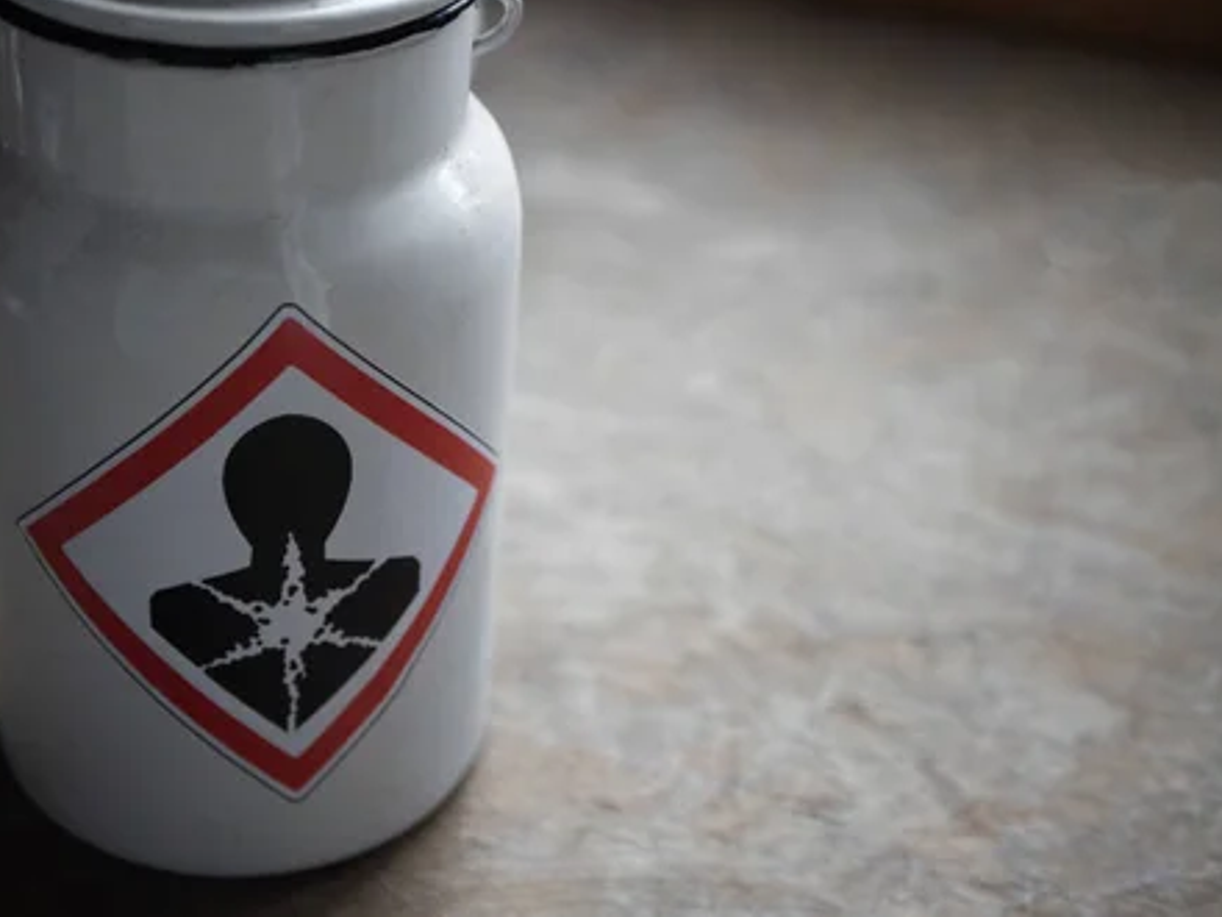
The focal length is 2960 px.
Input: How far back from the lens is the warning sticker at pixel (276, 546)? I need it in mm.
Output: It's about 723 mm away.
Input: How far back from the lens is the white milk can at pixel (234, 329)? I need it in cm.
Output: Around 69 cm.
